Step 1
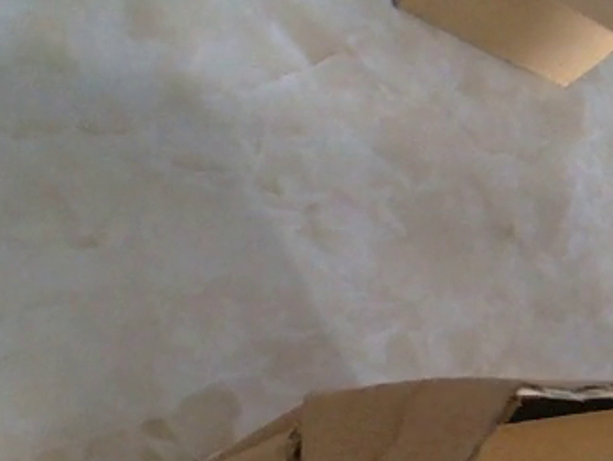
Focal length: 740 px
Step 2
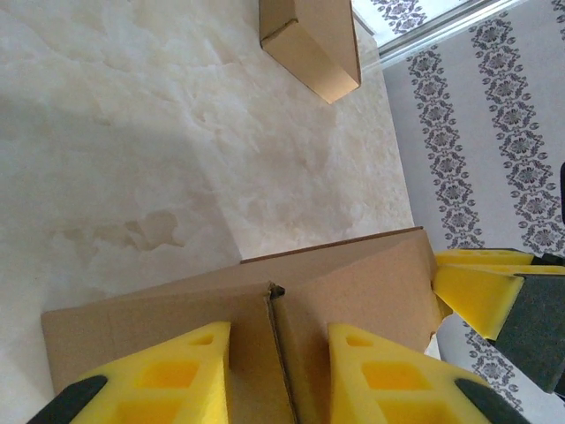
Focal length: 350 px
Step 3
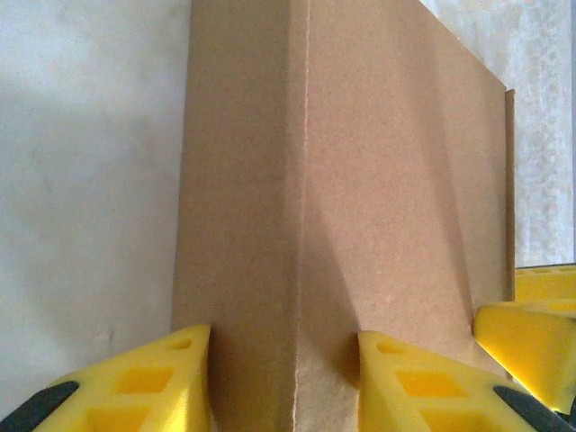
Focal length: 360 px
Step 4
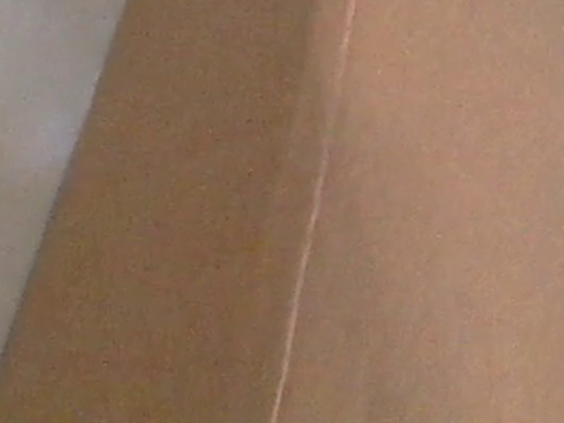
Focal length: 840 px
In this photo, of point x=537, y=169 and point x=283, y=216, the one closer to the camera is point x=283, y=216.
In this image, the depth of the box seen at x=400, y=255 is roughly 10 centimeters.
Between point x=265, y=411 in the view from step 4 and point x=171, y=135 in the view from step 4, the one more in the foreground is point x=265, y=411 in the view from step 4.
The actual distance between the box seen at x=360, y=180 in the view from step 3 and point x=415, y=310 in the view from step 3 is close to 5 centimeters.
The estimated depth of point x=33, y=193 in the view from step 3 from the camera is 9 centimeters.
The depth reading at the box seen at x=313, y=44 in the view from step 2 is 39 centimeters.
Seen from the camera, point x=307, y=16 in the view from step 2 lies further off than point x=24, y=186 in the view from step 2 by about 20 centimeters.
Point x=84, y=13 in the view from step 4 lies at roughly 14 centimeters from the camera.
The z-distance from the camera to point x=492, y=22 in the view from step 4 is 14 centimeters.
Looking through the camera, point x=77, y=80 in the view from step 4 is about 14 centimeters away.
